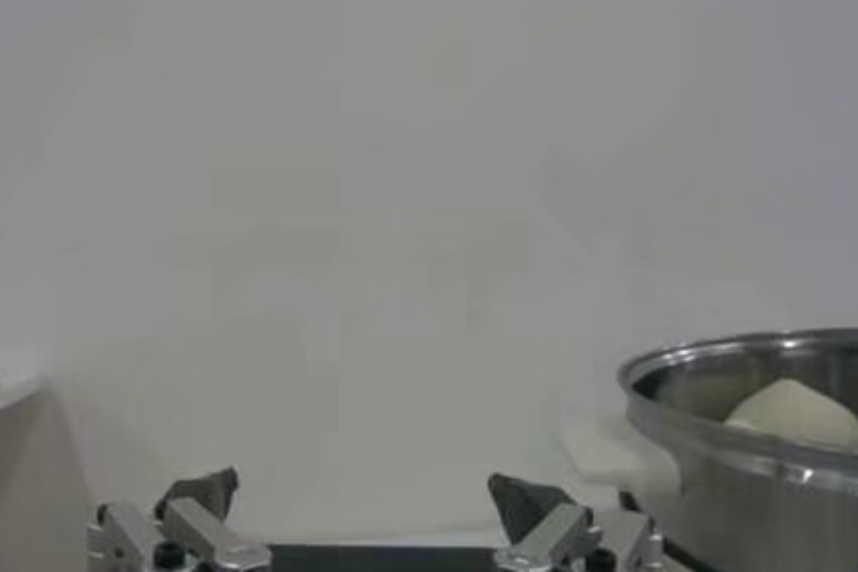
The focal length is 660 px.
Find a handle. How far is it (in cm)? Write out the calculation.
Pixel: (620, 459)
Edges: (570, 455), (669, 455)
Span in the image = 669 - 570 = 99 px
Actual span ~ 4.4 cm
Distance from the camera = focal length * actual span / span in the image = 660 * 4.4 / 99 = 29.3 cm
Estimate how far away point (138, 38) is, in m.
0.636
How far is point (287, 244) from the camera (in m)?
0.661
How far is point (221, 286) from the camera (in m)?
0.669
